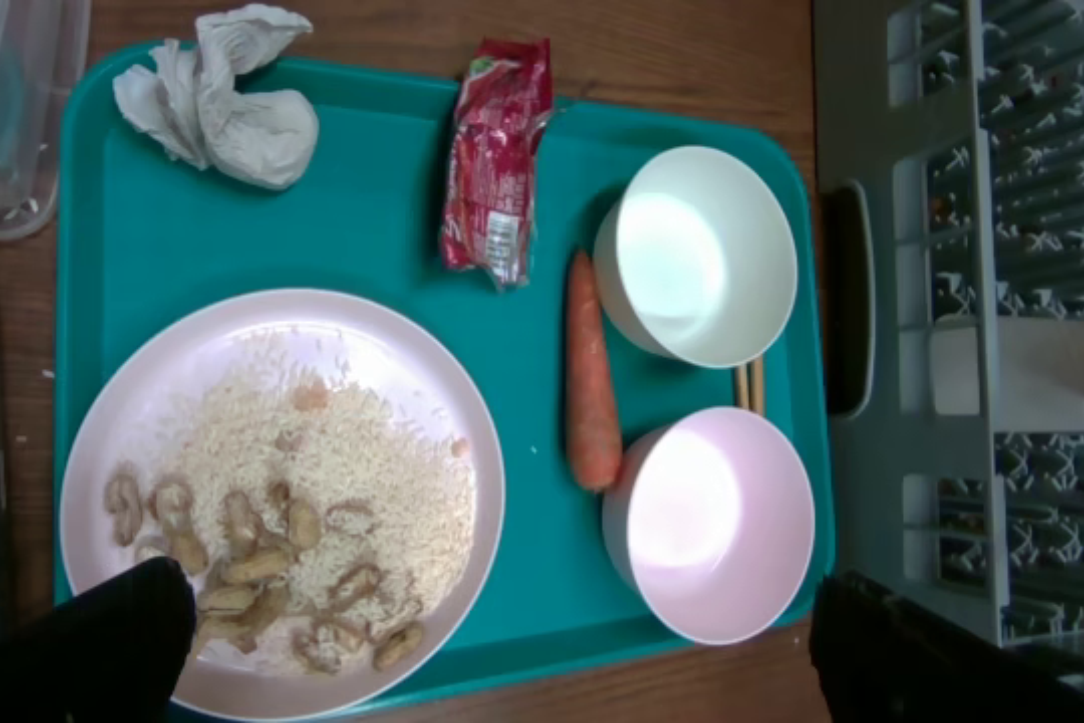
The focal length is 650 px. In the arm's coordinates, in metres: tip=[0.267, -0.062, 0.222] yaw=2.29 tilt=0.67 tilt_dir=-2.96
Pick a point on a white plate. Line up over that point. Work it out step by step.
White plate: pixel (334, 328)
Spot straight below the gripper: (320, 485)
Offset right in the image ≈ 0.004 m
Offset up in the image ≈ 0.073 m
Image right, in the arm's axes = (cos(yaw), sin(yaw)) = (cos(2.29), sin(2.29)) = (-0.659, 0.752)
Image up, in the arm's axes = (-sin(yaw), cos(yaw)) = (-0.752, -0.659)
Move = offset right × image right + offset up × image up = 0.004 × (-0.659, 0.752) + 0.073 × (-0.752, -0.659) = (-0.058, -0.045) m
Goal = tip + move = (0.267, -0.062) + (-0.058, -0.045) = (0.209, -0.107) m
Length of the move = √((-0.058)² + (-0.045)²) = 0.073 m
Lined up to begin with (within 0.02 m)? 0.073 ≥ 0.02, so no
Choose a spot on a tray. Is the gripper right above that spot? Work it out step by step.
Tray: pixel (183, 239)
Spot straight below the gripper: (320, 485)
Offset right in the image ≈ -0.063 m
Offset up in the image ≈ 0.111 m
Image right, in the arm's axes = (cos(yaw), sin(yaw)) = (cos(2.29), sin(2.29)) = (-0.659, 0.752)
Image up, in the arm's axes = (-sin(yaw), cos(yaw)) = (-0.752, -0.659)
Move = offset right × image right + offset up × image up = -0.063 × (-0.659, 0.752) + 0.111 × (-0.752, -0.659) = (-0.042, -0.121) m
Goal = tip + move = (0.267, -0.062) + (-0.042, -0.121) = (0.225, -0.183) m
Length of the move = √((-0.042)² + (-0.121)²) = 0.128 m
Lined up (within 0.02 m)? 0.128 ≥ 0.02, so no
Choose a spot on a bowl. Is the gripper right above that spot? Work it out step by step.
Bowl: pixel (709, 503)
Spot straight below the gripper: (320, 485)
Offset right in the image ≈ 0.216 m
Offset up in the image ≈ -0.015 m
Image right, in the arm's axes = (cos(yaw), sin(yaw)) = (cos(2.29), sin(2.29)) = (-0.659, 0.752)
Image up, in the arm's axes = (-sin(yaw), cos(yaw)) = (-0.752, -0.659)
Move = offset right × image right + offset up × image up = 0.216 × (-0.659, 0.752) + (-0.015) × (-0.752, -0.659) = (-0.131, 0.172) m
Goal = tip + move = (0.267, -0.062) + (-0.131, 0.172) = (0.136, 0.110) m
Length of the move = √((-0.131)² + 0.172²) = 0.216 m
Lined up (within 0.02 m)? 0.216 ≥ 0.02, so no
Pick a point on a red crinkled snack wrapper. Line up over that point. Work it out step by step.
Red crinkled snack wrapper: pixel (504, 101)
Spot straight below the gripper: (320, 485)
Offset right in the image ≈ 0.084 m
Offset up in the image ≈ 0.195 m
Image right, in the arm's axes = (cos(yaw), sin(yaw)) = (cos(2.29), sin(2.29)) = (-0.659, 0.752)
Image up, in the arm's axes = (-sin(yaw), cos(yaw)) = (-0.752, -0.659)
Move = offset right × image right + offset up × image up = 0.084 × (-0.659, 0.752) + 0.195 × (-0.752, -0.659) = (-0.202, -0.065) m
Goal = tip + move = (0.267, -0.062) + (-0.202, -0.065) = (0.065, -0.127) m
Length of the move = √((-0.202)² + (-0.065)²) = 0.212 m
Lined up to begin with (within 0.02 m)? 0.212 ≥ 0.02, so no
